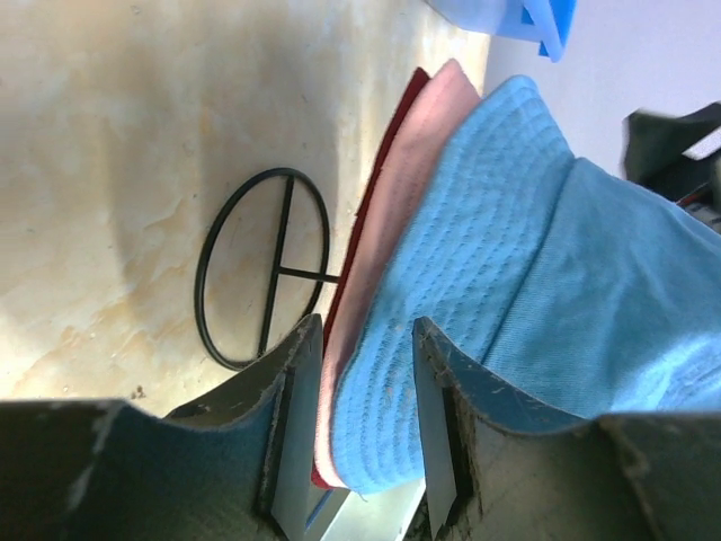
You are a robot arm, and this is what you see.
Depth of the point located at column 388, row 167 from the viewer?
Answer: 16.2 cm
I'm wondering how far the point located at column 388, row 167 is from the point located at column 416, row 169.
Answer: 1.2 cm
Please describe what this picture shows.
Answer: The picture shows a two-fingered gripper above layered blue, pink and dark red fabric, beside a black ring-shaped frame on a mottled beige surface, with a blue plastic object at the top and a blurred dark object at the right.
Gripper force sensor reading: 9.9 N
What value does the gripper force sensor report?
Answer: 9.9 N
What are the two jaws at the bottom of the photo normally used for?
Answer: They are normally used for grasping and holding objects.
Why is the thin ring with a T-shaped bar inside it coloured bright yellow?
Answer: The thin ring with the T-shaped bar is black, not bright yellow.
